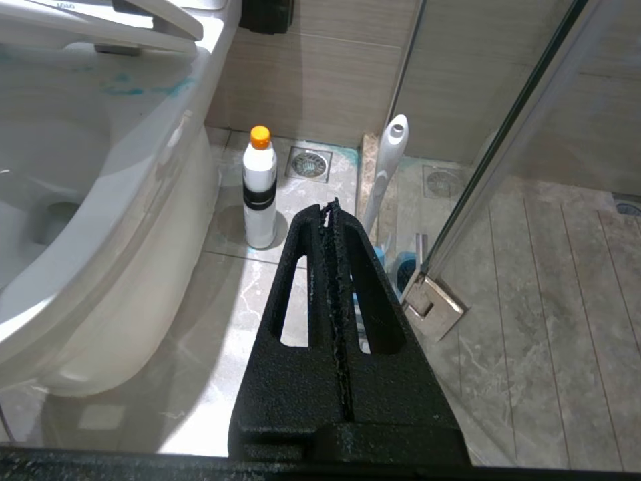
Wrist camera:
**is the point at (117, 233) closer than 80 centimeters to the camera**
Yes.

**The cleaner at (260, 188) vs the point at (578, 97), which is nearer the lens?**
The point at (578, 97) is closest.

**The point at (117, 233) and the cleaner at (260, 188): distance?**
I get 34.1 centimeters.

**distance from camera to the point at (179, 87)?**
52.9 centimeters or so.

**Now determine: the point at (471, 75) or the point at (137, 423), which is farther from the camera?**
The point at (471, 75) is farther.

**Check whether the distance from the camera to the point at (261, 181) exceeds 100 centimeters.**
No.

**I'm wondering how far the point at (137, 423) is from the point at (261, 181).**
My estimate is 44.3 centimeters.

